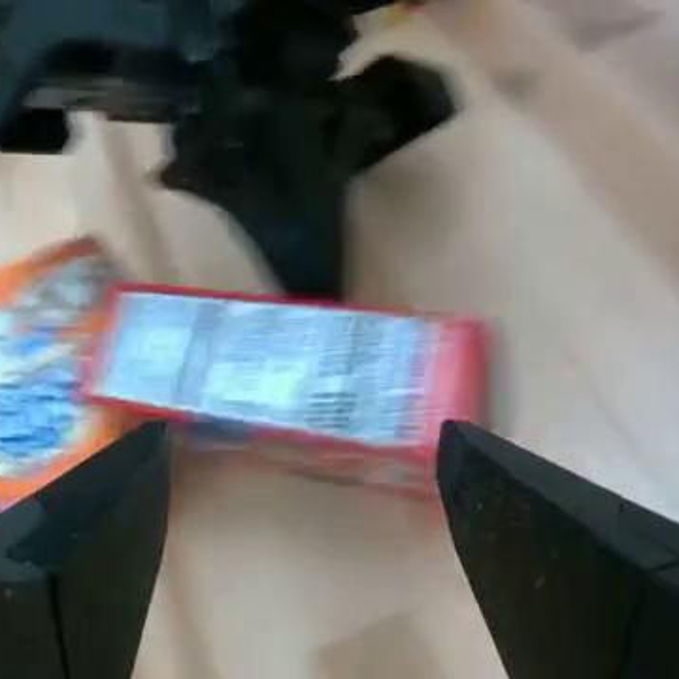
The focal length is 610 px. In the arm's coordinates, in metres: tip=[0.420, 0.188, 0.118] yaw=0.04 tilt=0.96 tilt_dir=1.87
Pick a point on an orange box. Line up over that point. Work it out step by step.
Orange box: pixel (27, 430)
Going straight down, the gripper lands at: (402, 572)
Gap right in the image ~ -0.123 m
Gap up in the image ~ 0.049 m
Image right, in the arm's axes = (cos(yaw), sin(yaw)) = (cos(0.04), sin(0.04)) = (0.999, 0.040)
Image up, in the arm's axes = (-sin(yaw), cos(yaw)) = (-0.040, 0.999)
Move = gap right * image right + gap up * image up = -0.123 * (0.999, 0.040) + 0.049 * (-0.040, 0.999) = (-0.125, 0.044) m
New position = tip + move = (0.420, 0.188) + (-0.125, 0.044) = (0.295, 0.232) m
Length of the move = sqrt((-0.125)**2 + 0.044**2) = 0.133 m
Lined up already (within 0.02 m)? 0.133 >= 0.02, so no
